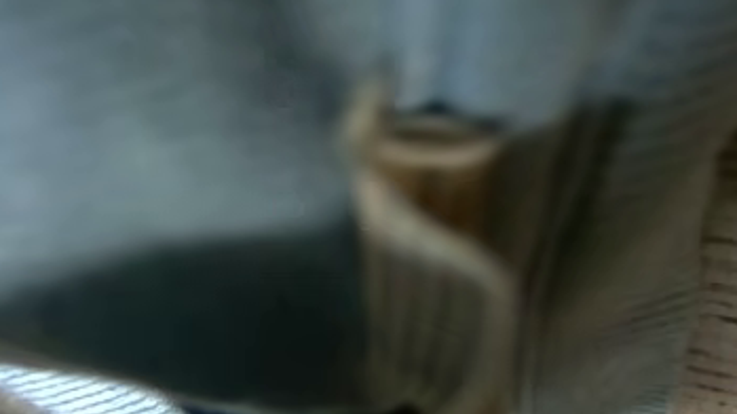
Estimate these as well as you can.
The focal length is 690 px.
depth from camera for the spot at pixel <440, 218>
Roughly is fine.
The depth is 6 centimetres.
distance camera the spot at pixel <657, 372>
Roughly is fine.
It's about 7 centimetres away.
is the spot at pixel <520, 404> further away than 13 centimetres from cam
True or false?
false
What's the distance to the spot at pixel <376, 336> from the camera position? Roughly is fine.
That's 8 centimetres.
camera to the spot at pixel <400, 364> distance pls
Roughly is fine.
Approximately 8 centimetres.
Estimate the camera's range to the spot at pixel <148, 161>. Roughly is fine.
Maybe 7 centimetres.
